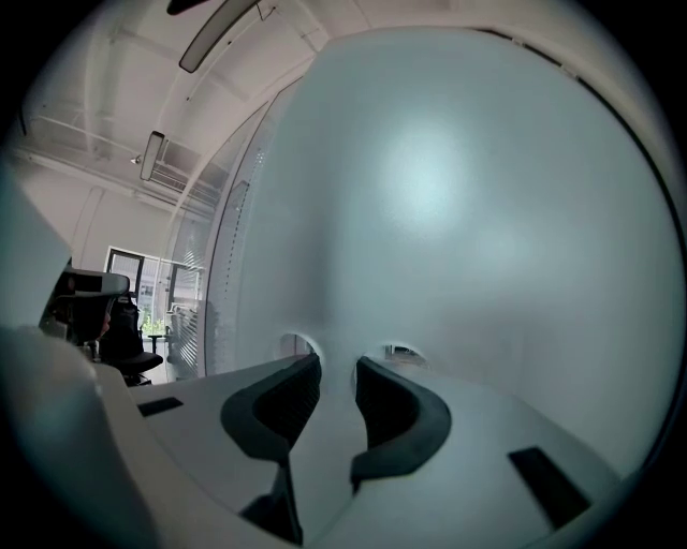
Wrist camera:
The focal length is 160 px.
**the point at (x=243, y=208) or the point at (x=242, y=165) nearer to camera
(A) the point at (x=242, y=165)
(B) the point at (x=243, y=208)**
(B) the point at (x=243, y=208)

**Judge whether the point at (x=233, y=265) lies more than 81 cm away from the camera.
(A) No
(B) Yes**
(A) No

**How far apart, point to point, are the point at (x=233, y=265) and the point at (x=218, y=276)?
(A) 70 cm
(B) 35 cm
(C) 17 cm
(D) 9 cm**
(D) 9 cm

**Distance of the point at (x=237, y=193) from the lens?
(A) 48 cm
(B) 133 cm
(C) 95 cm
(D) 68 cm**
(A) 48 cm

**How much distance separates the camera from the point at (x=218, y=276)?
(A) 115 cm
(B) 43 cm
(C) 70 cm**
(B) 43 cm

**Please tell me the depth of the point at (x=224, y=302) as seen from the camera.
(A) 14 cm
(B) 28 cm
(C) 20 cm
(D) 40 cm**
(D) 40 cm

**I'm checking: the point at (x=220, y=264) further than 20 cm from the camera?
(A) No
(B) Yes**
(B) Yes

